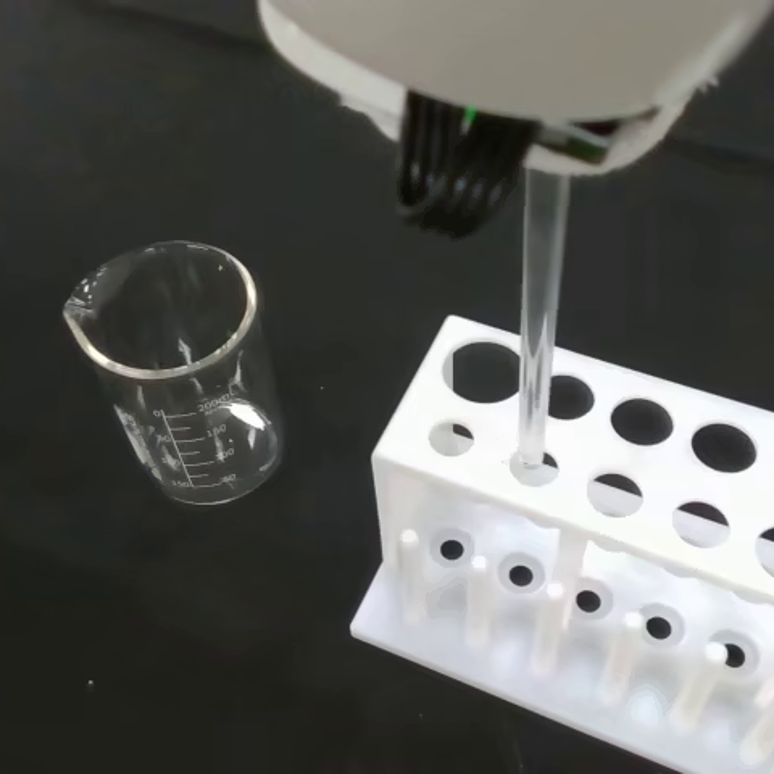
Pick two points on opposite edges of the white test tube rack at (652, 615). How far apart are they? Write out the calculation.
Actual span ≈ 13.4 cm
Edge pixels: (614, 744), (719, 398)
Span in the image = √((719 − 614)² + (744 − 398)²) = 362 px
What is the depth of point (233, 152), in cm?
58.3
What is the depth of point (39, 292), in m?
0.517
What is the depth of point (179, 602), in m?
0.409
